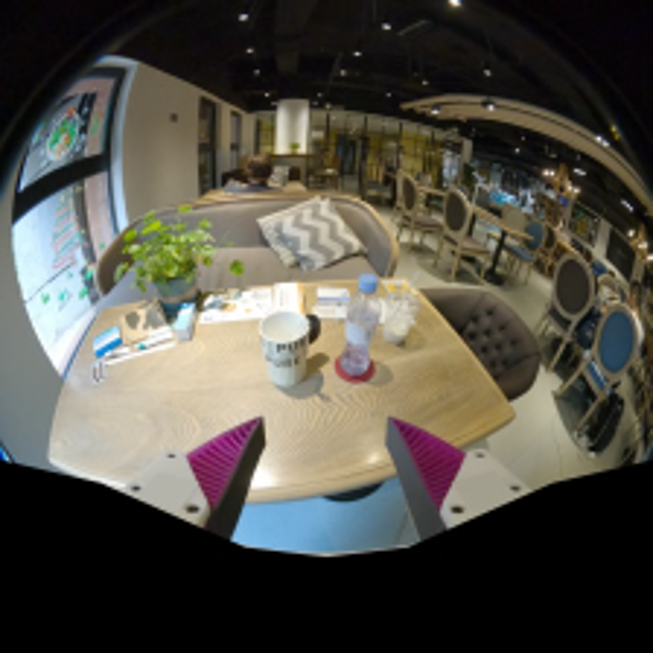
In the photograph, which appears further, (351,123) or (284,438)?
(351,123)

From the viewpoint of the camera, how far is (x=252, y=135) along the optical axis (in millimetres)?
4625

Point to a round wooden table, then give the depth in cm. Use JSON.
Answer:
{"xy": [205, 409], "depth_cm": 43.8}

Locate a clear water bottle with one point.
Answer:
(357,330)

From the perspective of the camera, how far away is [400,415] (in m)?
0.464

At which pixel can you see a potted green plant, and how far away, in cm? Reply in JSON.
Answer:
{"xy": [176, 266], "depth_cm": 55.5}

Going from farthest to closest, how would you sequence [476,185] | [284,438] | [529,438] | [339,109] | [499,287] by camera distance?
[476,185]
[339,109]
[499,287]
[529,438]
[284,438]

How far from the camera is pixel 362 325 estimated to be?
0.440 metres

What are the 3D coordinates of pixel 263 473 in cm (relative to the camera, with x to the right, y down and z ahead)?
(-10.5, 24.2, 35.5)

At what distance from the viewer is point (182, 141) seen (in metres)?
2.034

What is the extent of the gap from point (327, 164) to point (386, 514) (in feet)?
21.187

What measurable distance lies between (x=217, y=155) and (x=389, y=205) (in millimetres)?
4191

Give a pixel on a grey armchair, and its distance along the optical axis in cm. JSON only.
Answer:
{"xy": [491, 330], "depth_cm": 92.9}

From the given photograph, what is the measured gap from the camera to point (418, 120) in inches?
172.54

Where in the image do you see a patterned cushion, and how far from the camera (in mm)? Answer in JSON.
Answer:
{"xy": [310, 234], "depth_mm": 1382}

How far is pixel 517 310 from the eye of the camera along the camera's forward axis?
228.0 centimetres

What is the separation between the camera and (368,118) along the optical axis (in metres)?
4.660

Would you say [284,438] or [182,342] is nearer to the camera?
[284,438]

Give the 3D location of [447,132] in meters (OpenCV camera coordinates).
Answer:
(3.150, -5.081, 4.626)

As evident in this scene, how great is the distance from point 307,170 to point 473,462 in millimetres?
5730

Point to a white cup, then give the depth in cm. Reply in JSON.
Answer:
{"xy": [287, 342], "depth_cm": 41.9}

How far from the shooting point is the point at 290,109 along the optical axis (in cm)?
364.4

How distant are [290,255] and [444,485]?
4.740 feet
